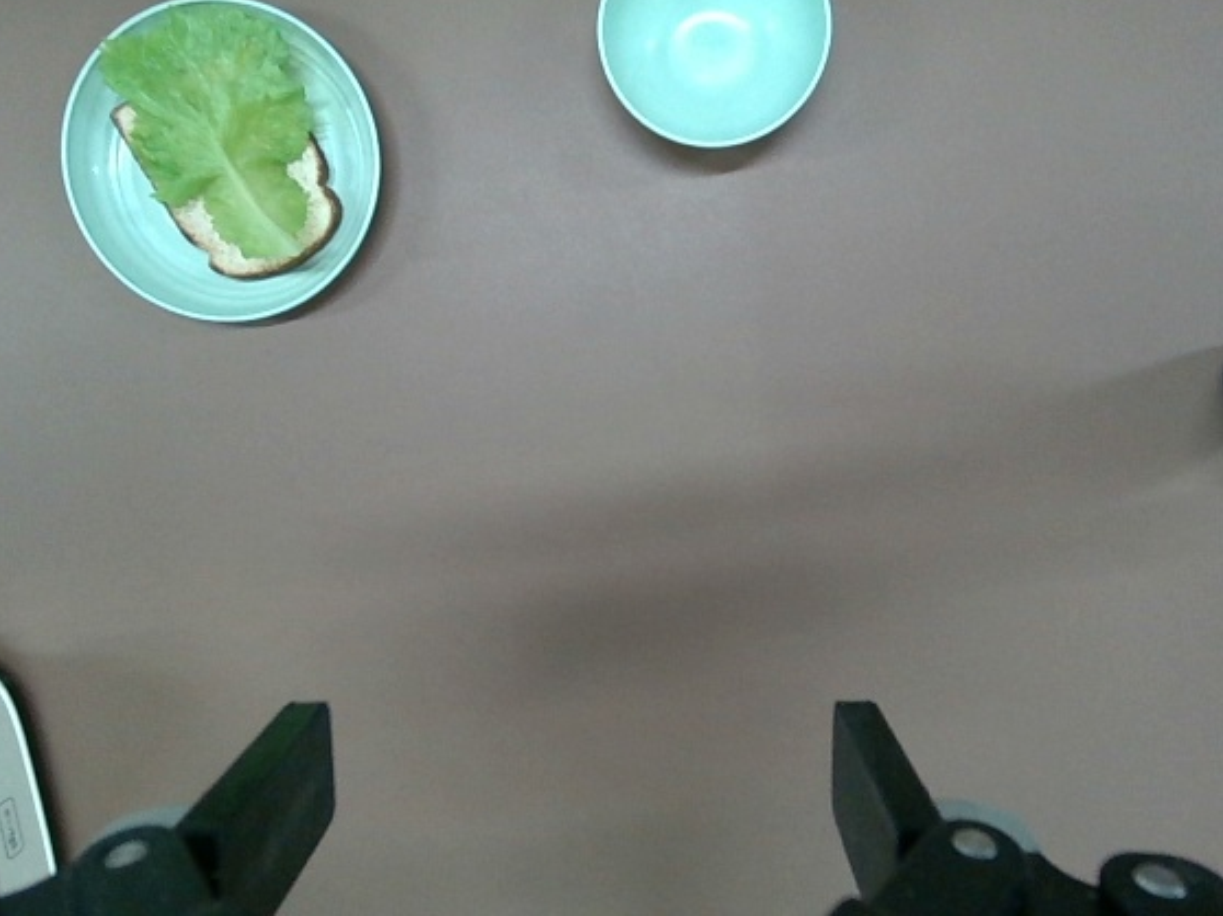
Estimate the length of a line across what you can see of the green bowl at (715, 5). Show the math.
True size ~ 13.6 cm
Edges: (599, 26), (829, 26)
Apparent size = 829 - 599 = 230 px
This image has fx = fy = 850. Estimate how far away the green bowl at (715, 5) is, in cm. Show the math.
Distance = focal length * true size / apparent size = 850 * 13.6 / 230 = 50.3 cm
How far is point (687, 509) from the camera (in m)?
0.575
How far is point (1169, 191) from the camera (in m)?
0.551
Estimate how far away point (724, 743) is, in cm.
59.1
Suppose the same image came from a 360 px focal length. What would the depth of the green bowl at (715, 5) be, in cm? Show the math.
Distance = focal length * true size / apparent size = 360 * 13.6 / 230 = 21.3 cm
